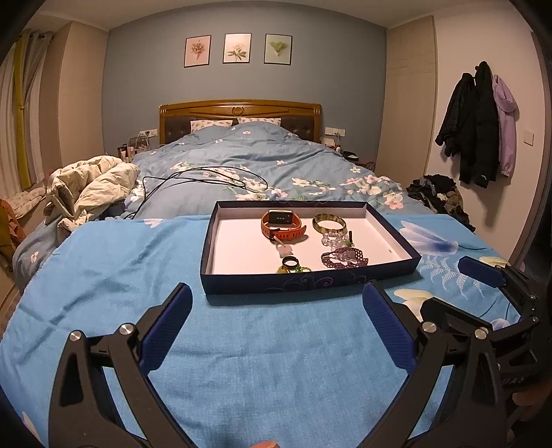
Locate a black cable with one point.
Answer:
[207, 177]

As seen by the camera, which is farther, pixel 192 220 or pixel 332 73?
pixel 332 73

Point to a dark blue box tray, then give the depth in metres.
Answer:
(311, 283), 0.236 metres

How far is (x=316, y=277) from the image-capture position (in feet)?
0.761

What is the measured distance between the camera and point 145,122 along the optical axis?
1.963 m

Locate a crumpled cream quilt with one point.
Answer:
(93, 186)

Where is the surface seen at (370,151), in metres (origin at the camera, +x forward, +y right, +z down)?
(2.462, 1.205, -0.931)

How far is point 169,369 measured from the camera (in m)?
0.135

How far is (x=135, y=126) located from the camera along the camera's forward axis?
196.0cm

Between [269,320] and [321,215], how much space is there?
0.239m

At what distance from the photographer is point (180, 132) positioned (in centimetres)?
199.8

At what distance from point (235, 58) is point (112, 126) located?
1.731 meters

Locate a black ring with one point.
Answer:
[291, 264]

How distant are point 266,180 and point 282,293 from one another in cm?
77.8

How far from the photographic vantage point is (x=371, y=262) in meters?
0.291

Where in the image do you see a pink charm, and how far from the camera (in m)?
[284,248], 0.298 m

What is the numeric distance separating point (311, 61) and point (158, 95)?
1785 millimetres

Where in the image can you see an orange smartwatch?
(283,224)

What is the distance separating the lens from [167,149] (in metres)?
1.528

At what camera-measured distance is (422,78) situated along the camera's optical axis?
1.378 meters

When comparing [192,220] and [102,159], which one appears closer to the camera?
[192,220]

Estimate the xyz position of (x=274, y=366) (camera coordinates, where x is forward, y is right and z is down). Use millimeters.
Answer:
(156, -2, 125)

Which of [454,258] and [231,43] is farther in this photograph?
[231,43]
